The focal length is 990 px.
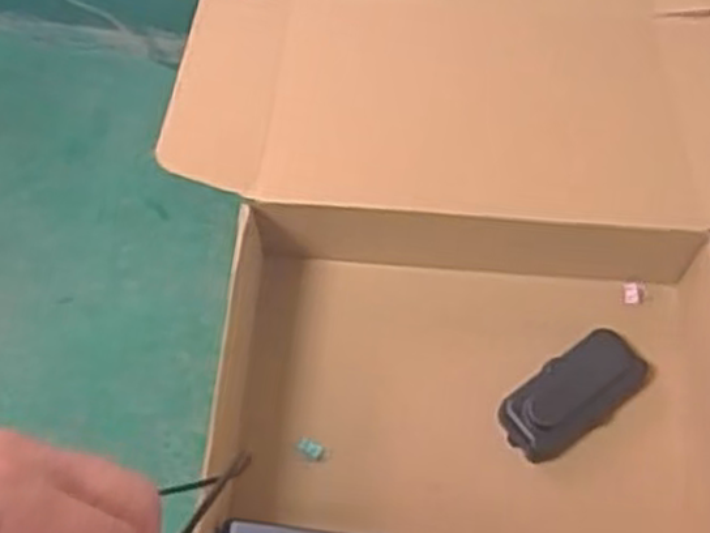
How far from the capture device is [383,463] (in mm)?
689

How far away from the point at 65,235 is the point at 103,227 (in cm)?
5.7

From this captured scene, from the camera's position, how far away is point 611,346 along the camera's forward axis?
70.1 cm

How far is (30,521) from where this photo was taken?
1.018 ft

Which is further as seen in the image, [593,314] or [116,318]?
[116,318]

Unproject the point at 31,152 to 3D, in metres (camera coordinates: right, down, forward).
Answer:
(-0.495, -0.175, 1.533)

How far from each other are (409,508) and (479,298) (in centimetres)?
16.1

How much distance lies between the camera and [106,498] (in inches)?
13.21

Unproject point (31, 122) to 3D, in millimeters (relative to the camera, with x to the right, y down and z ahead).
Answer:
(-507, -226, 1568)

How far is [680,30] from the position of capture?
0.841 m

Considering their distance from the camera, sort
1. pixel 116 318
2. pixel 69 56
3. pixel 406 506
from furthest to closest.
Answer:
1. pixel 69 56
2. pixel 116 318
3. pixel 406 506

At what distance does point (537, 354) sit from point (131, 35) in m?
1.099

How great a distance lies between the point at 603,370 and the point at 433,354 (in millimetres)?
120

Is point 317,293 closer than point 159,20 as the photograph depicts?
Yes

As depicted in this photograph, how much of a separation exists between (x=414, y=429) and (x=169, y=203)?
89.1 cm

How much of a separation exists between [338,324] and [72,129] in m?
0.975

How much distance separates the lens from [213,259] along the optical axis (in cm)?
150.0

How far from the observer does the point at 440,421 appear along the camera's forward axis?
697 mm

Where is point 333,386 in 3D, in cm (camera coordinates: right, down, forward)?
(-1.5, 8.5, 70.9)

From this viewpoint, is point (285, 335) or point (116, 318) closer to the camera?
point (285, 335)

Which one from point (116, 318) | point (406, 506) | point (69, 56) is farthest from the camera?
point (69, 56)

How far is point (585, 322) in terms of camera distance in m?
0.719

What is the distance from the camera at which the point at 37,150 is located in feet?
5.026
